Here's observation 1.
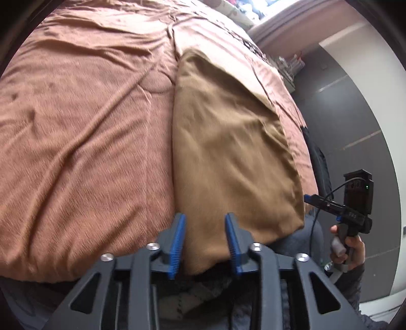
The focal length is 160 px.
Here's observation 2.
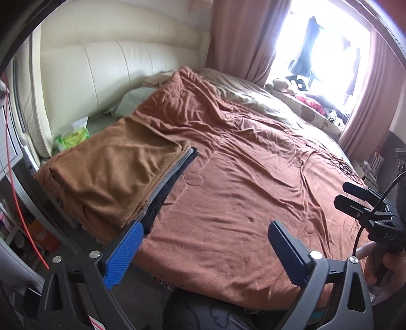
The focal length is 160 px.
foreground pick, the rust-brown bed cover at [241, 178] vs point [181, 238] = point [181, 238]
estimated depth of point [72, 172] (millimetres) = 269
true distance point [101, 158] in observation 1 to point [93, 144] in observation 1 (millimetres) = 16
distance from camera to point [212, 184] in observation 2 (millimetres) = 447
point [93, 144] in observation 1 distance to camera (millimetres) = 116
